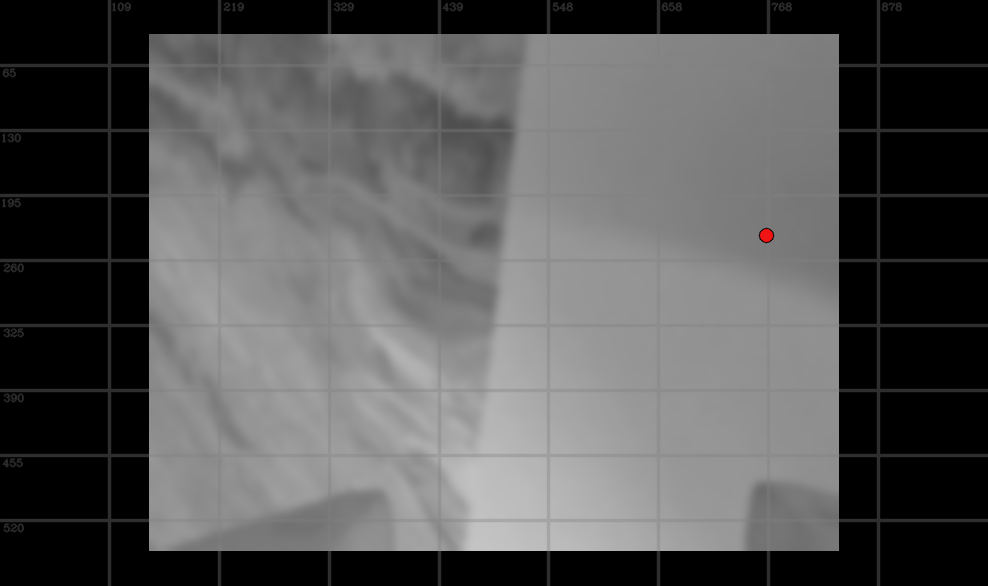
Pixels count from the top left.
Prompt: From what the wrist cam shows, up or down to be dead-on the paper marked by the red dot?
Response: up

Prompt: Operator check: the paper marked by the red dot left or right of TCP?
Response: right

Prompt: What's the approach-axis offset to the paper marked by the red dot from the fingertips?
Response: ~6.1 cm

